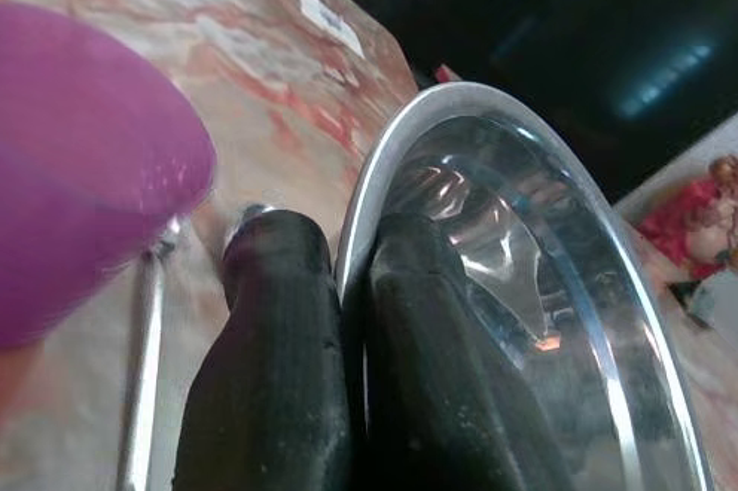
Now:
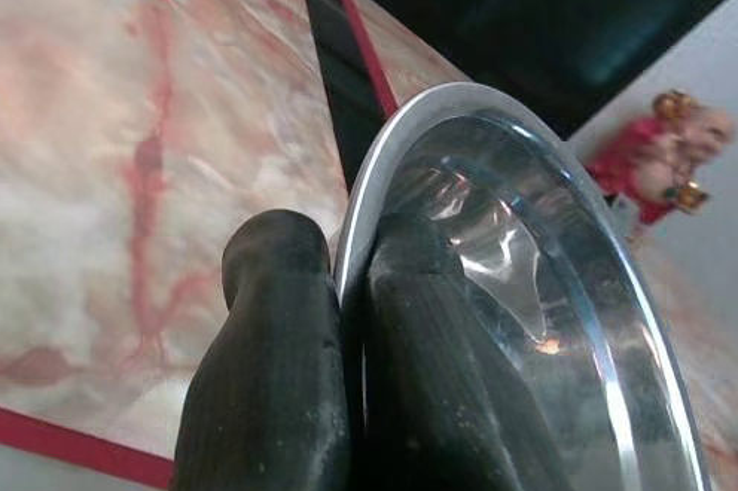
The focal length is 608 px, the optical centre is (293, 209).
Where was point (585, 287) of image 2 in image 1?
moved
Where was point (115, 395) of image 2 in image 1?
out of view
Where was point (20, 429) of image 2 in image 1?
out of view
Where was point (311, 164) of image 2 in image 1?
hidden
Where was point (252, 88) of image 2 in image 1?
hidden
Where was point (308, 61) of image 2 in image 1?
hidden
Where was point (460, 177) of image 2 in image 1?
moved
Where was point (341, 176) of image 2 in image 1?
hidden
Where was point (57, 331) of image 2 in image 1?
out of view
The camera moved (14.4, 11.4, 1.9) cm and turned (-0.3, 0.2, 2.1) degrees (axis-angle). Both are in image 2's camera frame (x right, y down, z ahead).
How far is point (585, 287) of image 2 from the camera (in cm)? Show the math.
Match in image 1: it moved, so can't triangulate
Depth ~ 18.6 cm
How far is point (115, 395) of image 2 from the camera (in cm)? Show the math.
Match in image 1: out of view, so can't triangulate
Depth ~ 20.4 cm
